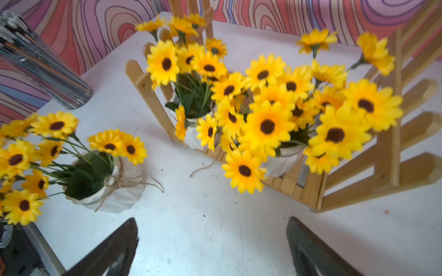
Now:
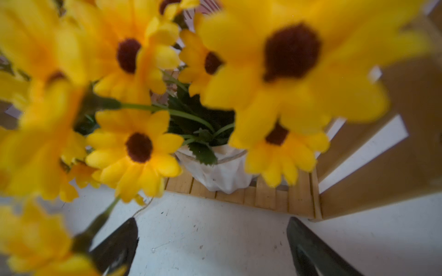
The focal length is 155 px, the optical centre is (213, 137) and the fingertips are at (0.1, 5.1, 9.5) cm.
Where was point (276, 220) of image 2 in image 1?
[290, 204]
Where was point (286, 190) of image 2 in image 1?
[302, 187]
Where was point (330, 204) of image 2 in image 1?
[328, 203]
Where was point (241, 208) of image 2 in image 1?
[268, 189]
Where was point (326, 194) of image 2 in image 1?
[327, 197]
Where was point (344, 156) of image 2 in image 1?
[344, 177]
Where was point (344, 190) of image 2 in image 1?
[339, 195]
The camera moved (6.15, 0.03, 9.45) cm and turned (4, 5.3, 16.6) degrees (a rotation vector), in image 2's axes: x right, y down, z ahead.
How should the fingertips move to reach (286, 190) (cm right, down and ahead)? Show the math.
Match in image 1: (302, 187)
Lens distortion: small
Without the rotation = (302, 187) rotated by (-4, -5.3, -16.6) degrees = (297, 171)
Shift in y = 171 - 190 = -19 px
Pixels from centre = 171 - 137 = 34 px
Depth = (focal length * move down - pixels from centre * move ahead) / shift = (155 * 0.03 - 34 * 9.45) / (-19) = (4.65 - 321.3) / (-19) = -316.65 / (-19) = 16.7 cm
Right of the camera ~ 7.9 cm
Down from the camera ~ 5.3 cm
Offset = (right, down, depth) - fingertips = (7.9, 5.3, 16.7) - (0.1, 5.1, 9.5) = (7.8, 0.2, 7.2) cm
Between the fingers? no
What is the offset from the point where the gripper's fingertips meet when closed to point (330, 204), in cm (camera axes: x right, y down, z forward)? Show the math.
Match in image 1: (328, 203)
Lens distortion: small, but non-square pixels can throw off triangulation
Estimated depth ~ 12.8 cm
Right of the camera ~ 9.7 cm
Down from the camera ~ 5.2 cm
Offset = (right, down, depth) - fingertips = (9.7, 5.2, 12.8) - (0.1, 5.1, 9.5) = (9.6, 0.1, 3.3) cm
Between the fingers? no
